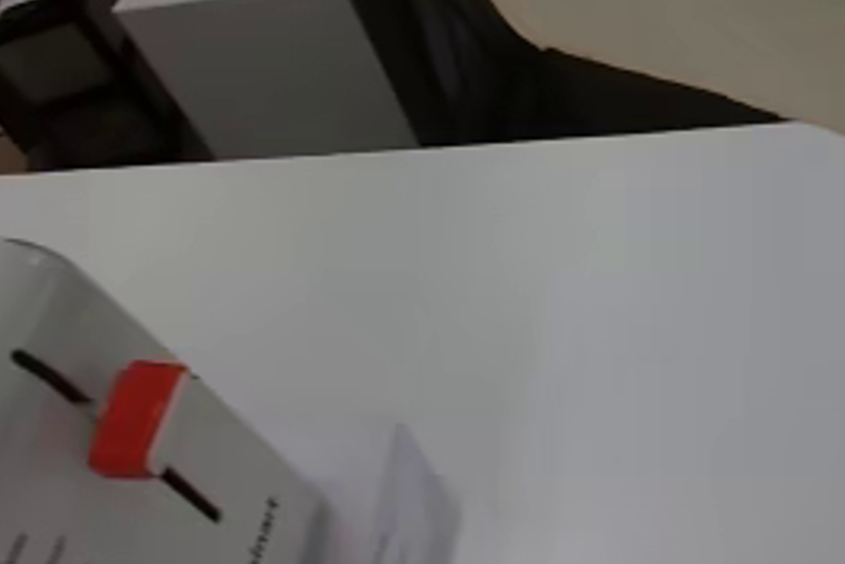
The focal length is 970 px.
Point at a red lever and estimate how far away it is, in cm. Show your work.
Location: (135, 419)
Opposite edges: (116, 476), (155, 361)
Span in the image = sqrt((155 - 116)^2 + (476 - 361)^2) = 121 px
Real span ≈ 3.5 cm
Depth = focal length * real span / span in the image = 970 * 3.5 / 121 = 28.1 cm
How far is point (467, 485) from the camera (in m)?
0.46
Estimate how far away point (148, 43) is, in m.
1.43
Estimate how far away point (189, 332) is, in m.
0.58
